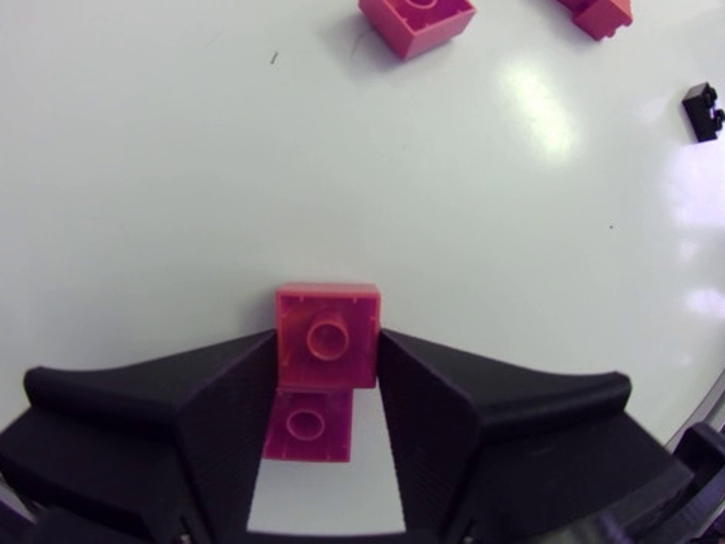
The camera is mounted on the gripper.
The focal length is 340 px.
[INFO] distance from camera to the small red brick at (328,336): 4.0 inches
[INFO] the point at (417,186) depth value: 4.8 inches
[INFO] the point at (248,277) depth (from camera): 4.8 inches
[INFO] depth to the point at (556,159): 4.9 inches
[INFO] the point at (388,275) depth estimate: 4.9 inches
